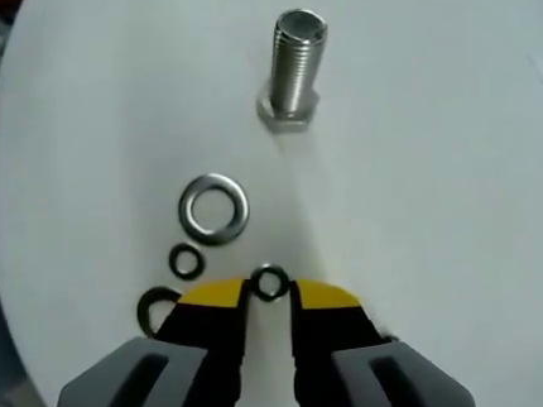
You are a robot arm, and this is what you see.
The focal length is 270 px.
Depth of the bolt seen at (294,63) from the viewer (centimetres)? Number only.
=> 9
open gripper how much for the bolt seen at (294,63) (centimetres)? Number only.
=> 2
